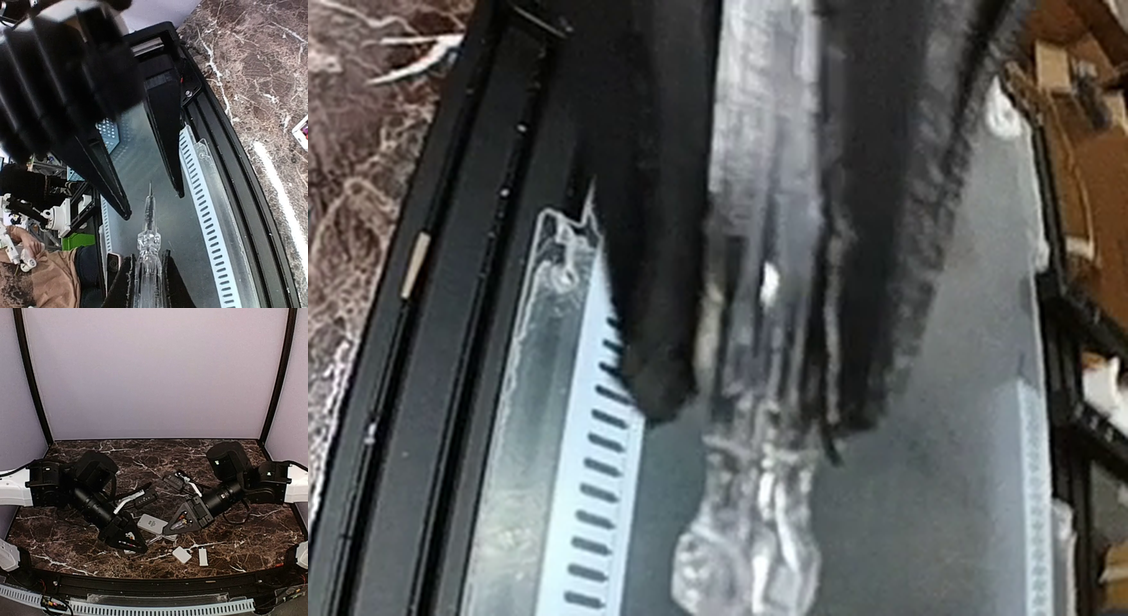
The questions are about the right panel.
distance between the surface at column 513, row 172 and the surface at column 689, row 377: 12.6 inches
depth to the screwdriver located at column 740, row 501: 2.8 inches
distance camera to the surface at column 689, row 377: 2.7 inches
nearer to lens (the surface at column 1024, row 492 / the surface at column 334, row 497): The surface at column 334, row 497
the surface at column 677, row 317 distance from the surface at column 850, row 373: 0.5 inches
